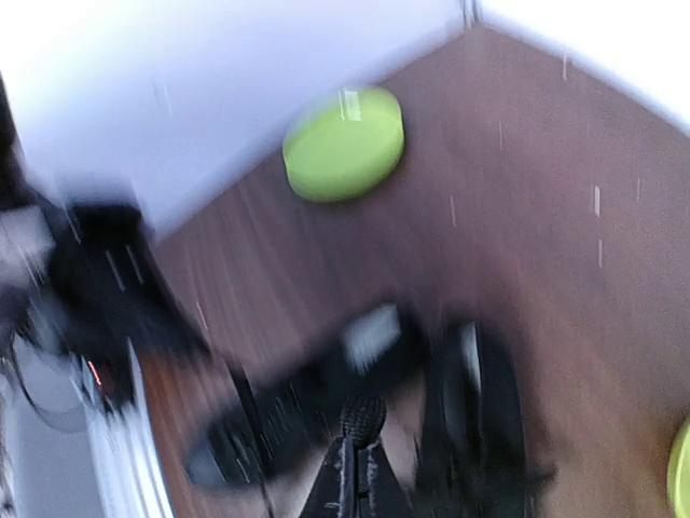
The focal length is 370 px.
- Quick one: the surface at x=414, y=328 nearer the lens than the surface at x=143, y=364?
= yes
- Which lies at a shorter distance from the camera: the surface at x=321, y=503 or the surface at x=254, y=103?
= surface at x=321, y=503
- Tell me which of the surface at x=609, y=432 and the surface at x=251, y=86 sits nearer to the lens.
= surface at x=609, y=432
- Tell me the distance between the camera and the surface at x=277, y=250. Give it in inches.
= 16.1
